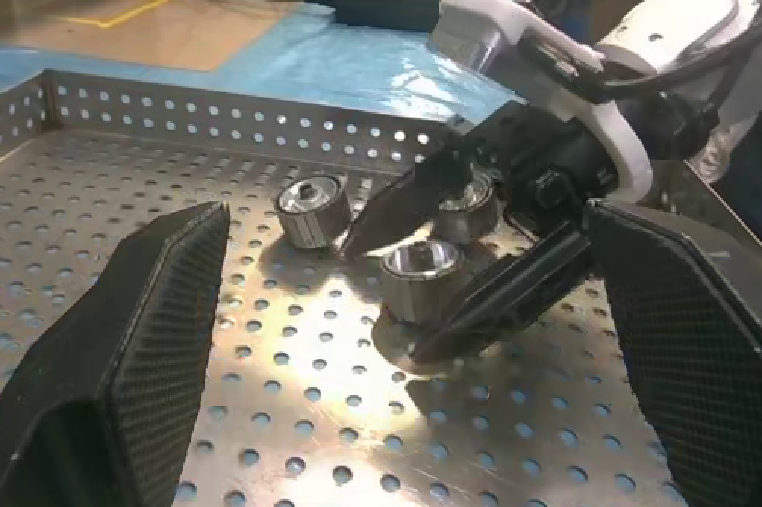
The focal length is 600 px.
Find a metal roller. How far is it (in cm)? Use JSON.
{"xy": [314, 209], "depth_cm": 28.0}
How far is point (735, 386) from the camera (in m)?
0.07
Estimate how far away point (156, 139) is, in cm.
37.8
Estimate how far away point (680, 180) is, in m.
0.33
